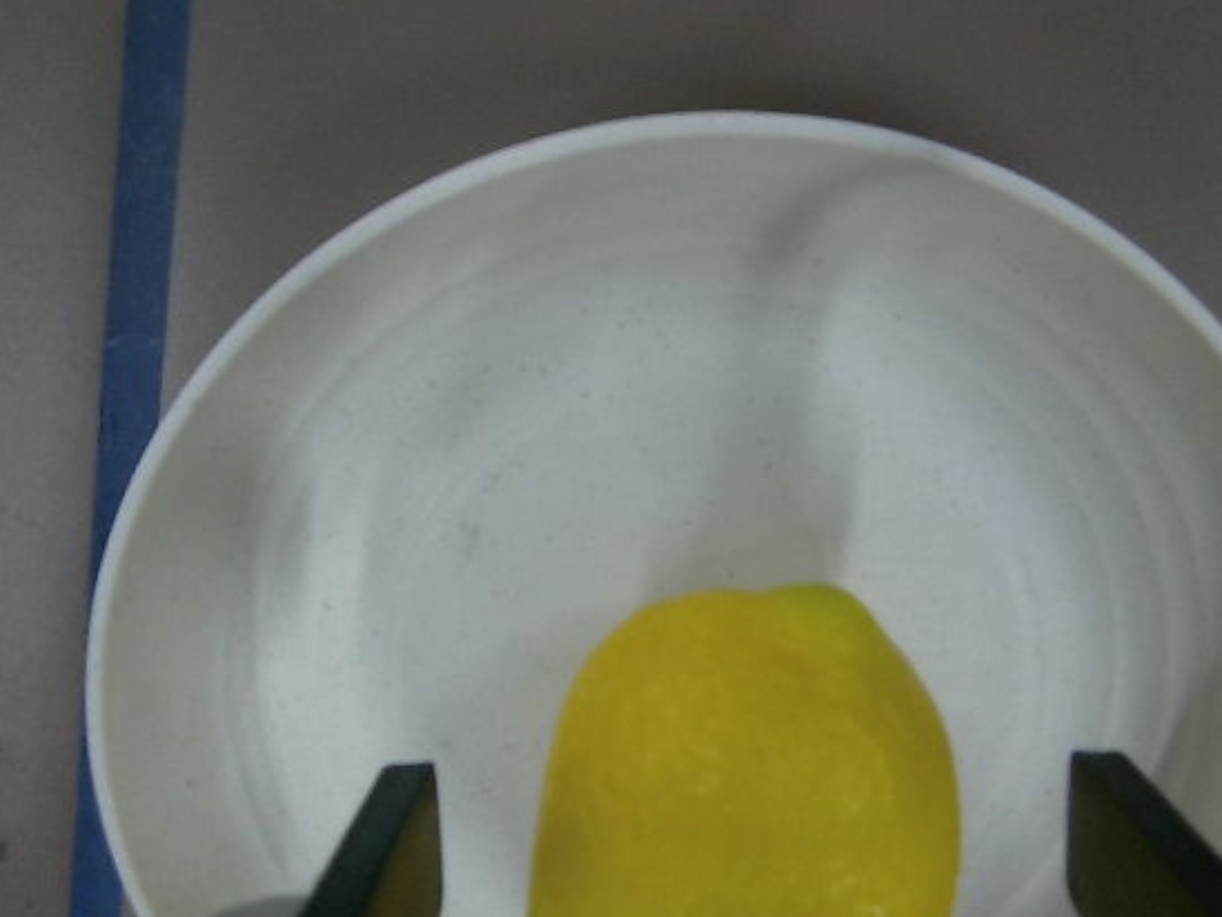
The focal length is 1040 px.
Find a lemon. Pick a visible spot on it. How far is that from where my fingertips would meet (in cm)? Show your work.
Where the fingertips would meet: at (746, 780), depth: about 16.0 cm
Lemon: at (751, 784), depth: about 12.9 cm
Forward = object depth - fingertip depth = 12.9 - 16.0 = -3.1 cm
Right of the fingertips: about -0.2 cm
Down from the fingertips: about -1.1 cm
Straight-line distance = sqrt(forward^2 + right^2 + down^2) = sqrt((-3.1)^2 + (-0.2)^2 + (-1.1)^2) = 3.3 cm
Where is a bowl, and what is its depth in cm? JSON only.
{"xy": [637, 361], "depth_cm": 17.0}
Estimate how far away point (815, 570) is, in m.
0.179
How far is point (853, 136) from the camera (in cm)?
14.1
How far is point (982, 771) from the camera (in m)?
0.187
